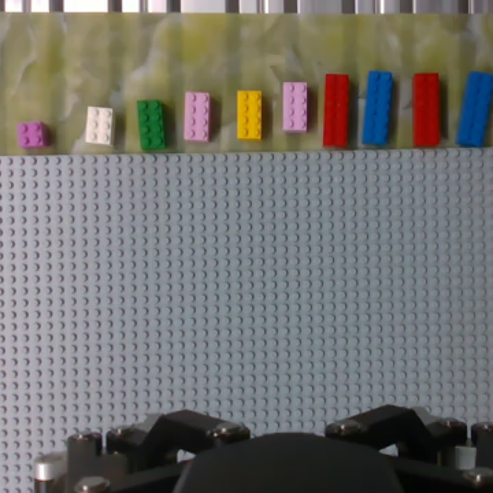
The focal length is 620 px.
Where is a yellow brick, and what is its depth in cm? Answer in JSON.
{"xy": [248, 96], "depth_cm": 41.1}
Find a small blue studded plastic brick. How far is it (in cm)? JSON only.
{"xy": [380, 91], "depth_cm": 41.4}
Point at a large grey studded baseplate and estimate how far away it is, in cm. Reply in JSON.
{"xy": [273, 289], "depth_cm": 41.8}
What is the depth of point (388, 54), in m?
0.423
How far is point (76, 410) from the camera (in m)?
0.414
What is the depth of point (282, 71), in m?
0.421
